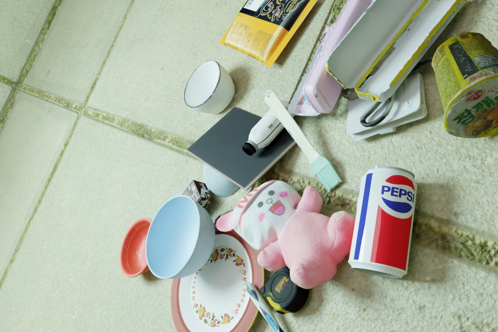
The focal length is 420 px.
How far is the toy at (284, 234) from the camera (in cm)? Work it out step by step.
Edge pixels: (241, 198), (336, 270)
Physical size parallel to the image plane ≈ 18.2 cm
Size in pixels = √((336 - 241)² + (270 - 198)²) = 119 px
Depth = focal length · physical size / size in pixels = 420 · 18.2 / 119 = 64.2 cm
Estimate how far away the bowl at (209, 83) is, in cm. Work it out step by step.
Edge pixels: (209, 60), (209, 113)
Physical size parallel to the image plane ≈ 11.7 cm
Size in pixels = 113 - 60 = 53 px
Depth = focal length · physical size / size in pixels = 420 · 11.7 / 53 = 92.7 cm
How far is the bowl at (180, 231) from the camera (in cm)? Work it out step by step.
Edge pixels: (181, 195), (181, 277)
Physical size parallel to the image plane ≈ 15.1 cm
Size in pixels = 277 - 195 = 82 px
Depth = focal length · physical size / size in pixels = 420 · 15.1 / 82 = 77.3 cm
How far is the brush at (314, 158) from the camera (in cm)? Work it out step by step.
Edge pixels: (263, 96), (336, 186)
Physical size parallel to the image plane ≈ 19.3 cm
Size in pixels = √((336 - 263)² + (186 - 96)²) = 116 px
Depth = focal length · physical size / size in pixels = 420 · 19.3 / 116 = 69.9 cm
